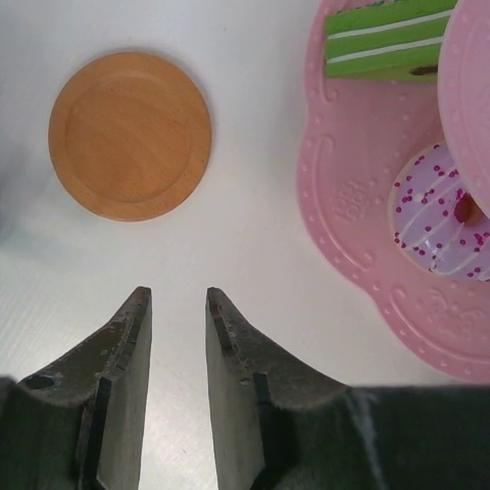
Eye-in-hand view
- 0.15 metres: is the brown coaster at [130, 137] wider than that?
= No
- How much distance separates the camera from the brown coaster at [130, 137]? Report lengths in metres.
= 0.24
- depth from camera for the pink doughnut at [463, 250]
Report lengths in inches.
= 8
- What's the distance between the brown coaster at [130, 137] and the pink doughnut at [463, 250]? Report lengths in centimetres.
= 17
